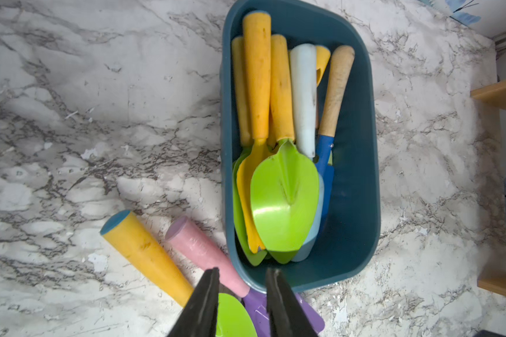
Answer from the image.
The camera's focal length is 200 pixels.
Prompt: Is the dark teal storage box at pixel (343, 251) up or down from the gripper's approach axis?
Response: down

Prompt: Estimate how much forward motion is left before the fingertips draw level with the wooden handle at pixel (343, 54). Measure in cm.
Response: 17.2

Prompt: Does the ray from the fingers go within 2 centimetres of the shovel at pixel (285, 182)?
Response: no

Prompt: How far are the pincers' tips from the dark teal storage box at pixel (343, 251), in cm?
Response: 16.4

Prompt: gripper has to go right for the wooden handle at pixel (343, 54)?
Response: yes

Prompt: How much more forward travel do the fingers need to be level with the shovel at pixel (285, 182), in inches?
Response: 3.6

